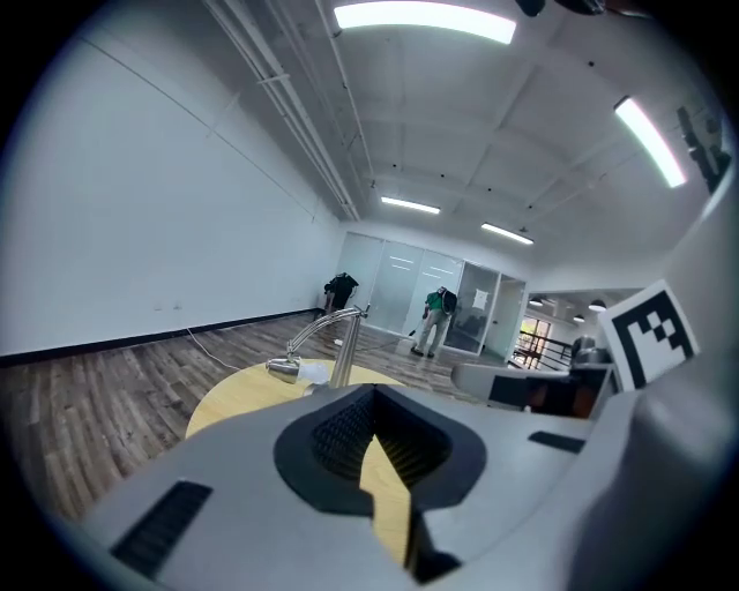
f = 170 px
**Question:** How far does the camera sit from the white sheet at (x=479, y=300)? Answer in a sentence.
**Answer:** It's roughly 4.2 metres from the lens.

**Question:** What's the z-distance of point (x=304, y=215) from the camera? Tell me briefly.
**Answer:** Close to 3.1 metres.

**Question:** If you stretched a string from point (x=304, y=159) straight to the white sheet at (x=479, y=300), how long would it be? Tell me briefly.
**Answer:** 5.1 metres

